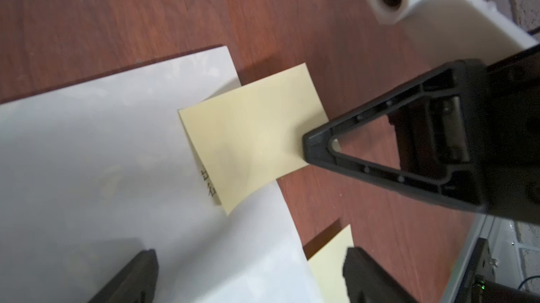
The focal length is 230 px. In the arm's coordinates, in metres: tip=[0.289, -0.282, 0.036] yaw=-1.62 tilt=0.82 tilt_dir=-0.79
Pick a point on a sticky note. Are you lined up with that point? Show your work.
Sticky note: pixel (249, 133)
Going straight down, the gripper lands at: (222, 232)
Error right in the picture ≈ 0.015 m
Error up in the picture ≈ 0.047 m
Picture right, in the arm's axes = (cos(yaw), sin(yaw)) = (cos(-1.62), sin(-1.62)) = (-0.049, -0.999)
Picture up, in the arm's axes = (-sin(yaw), cos(yaw)) = (0.999, -0.049)
Move = error right × picture right + error up × picture up = 0.015 × (-0.049, -0.999) + 0.047 × (0.999, -0.049) = (0.046, -0.017) m
Target = tip + move = (0.289, -0.282) + (0.046, -0.017) = (0.335, -0.299) m
Length of the move = √(0.046² + (-0.017)²) = 0.049 m
Lined up (within 0.02 m)? 0.049 ≥ 0.02, so no
